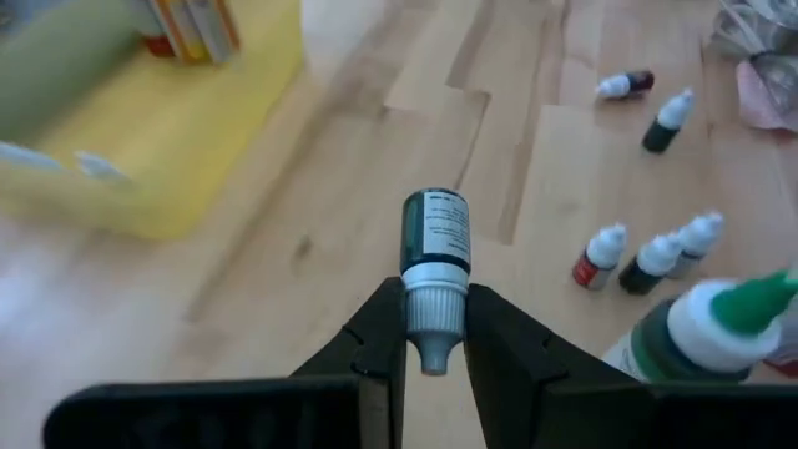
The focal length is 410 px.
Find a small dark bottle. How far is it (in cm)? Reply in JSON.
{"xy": [435, 250], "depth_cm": 10.1}
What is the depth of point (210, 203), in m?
0.29
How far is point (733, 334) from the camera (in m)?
0.12
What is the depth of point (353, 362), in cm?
6.3
